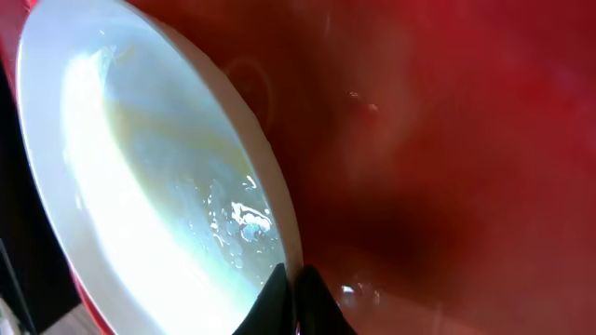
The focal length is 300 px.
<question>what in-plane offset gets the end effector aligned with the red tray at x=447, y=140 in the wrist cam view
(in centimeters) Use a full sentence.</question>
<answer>Along its own axes, the gripper should go toward the red tray at x=447, y=140 by 3.7cm to the right and 4.7cm up.</answer>
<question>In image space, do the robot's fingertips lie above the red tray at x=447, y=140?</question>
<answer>No.</answer>
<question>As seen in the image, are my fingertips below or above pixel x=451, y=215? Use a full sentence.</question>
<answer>The fingertips appear below pixel x=451, y=215 in the image.</answer>
